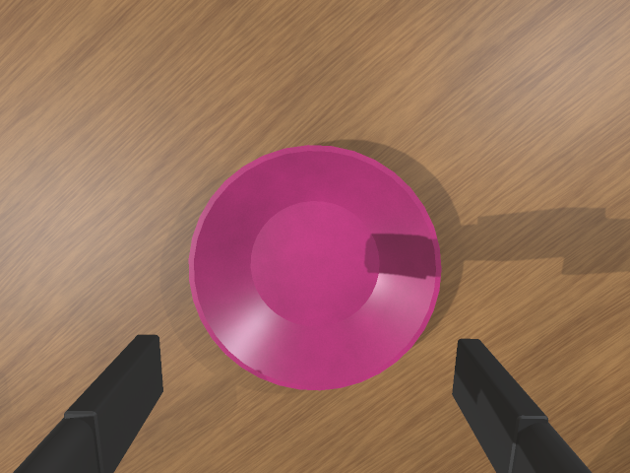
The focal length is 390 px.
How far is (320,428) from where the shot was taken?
262 mm

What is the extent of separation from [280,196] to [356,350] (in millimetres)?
103

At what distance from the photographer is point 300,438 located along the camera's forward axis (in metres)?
0.264

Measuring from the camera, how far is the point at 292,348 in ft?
0.786

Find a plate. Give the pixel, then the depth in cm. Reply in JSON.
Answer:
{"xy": [314, 267], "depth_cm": 23.9}

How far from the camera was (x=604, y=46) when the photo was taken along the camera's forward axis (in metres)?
0.219

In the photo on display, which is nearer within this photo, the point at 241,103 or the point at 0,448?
the point at 241,103

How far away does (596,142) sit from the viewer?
22.8 cm

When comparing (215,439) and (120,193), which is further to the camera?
(215,439)

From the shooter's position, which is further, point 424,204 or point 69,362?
point 69,362

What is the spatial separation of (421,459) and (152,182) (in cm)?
25.3

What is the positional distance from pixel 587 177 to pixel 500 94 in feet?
0.239

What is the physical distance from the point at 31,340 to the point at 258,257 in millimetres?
160

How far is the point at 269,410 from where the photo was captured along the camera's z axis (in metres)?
0.260

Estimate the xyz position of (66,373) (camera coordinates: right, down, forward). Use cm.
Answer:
(-16.4, 9.1, 25.8)

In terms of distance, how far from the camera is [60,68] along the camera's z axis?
0.224 metres

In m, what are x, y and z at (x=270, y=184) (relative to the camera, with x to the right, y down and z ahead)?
(-0.025, -0.029, 0.220)

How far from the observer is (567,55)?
0.220 m
